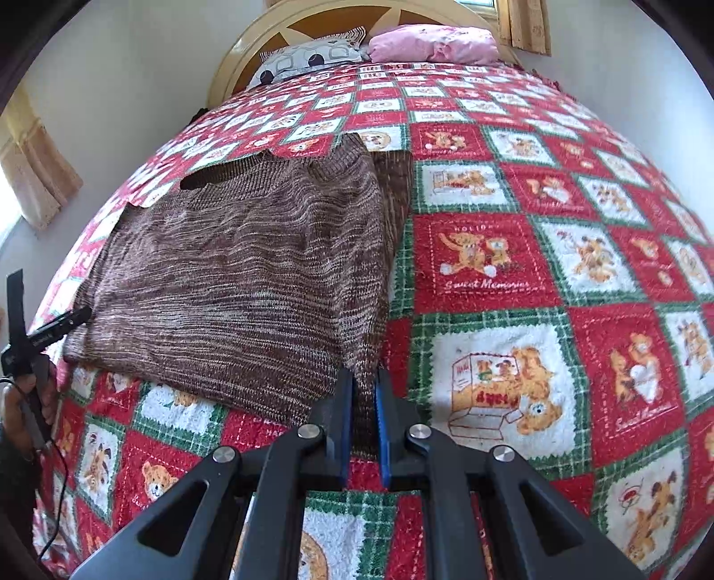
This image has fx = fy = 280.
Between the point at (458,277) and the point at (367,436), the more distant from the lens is the point at (458,277).
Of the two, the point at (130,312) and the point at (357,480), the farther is the point at (130,312).
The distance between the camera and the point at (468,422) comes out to 4.0 inches.
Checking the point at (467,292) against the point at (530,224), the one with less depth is the point at (467,292).
